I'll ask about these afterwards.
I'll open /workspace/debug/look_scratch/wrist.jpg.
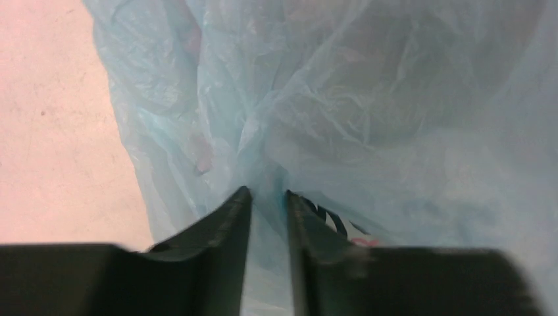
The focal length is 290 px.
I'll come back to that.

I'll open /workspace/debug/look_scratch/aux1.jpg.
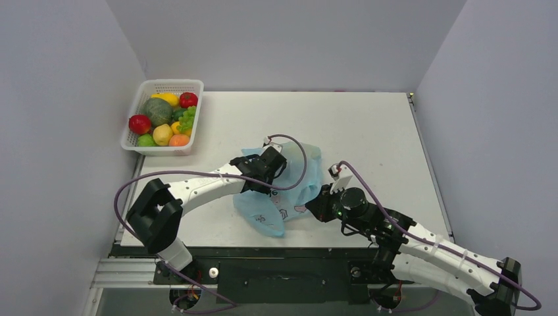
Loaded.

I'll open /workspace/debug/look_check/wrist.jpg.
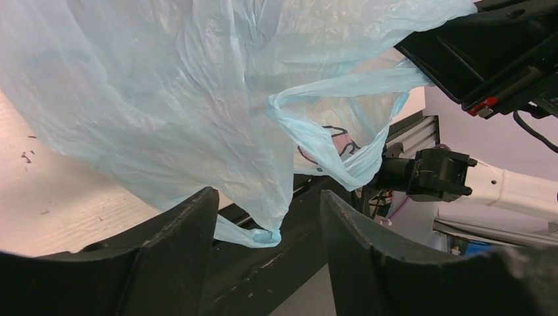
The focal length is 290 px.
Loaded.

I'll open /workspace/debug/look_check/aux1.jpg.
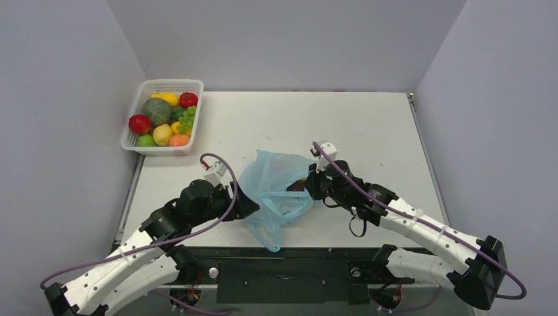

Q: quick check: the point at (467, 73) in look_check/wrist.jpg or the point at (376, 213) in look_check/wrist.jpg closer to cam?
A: point at (467, 73) in look_check/wrist.jpg
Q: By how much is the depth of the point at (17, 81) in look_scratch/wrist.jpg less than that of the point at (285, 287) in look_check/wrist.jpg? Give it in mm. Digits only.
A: 188
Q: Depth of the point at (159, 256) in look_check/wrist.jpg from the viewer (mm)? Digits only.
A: 77
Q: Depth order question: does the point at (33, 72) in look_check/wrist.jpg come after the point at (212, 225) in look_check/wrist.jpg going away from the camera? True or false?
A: true
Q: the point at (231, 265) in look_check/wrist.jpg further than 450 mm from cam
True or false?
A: false
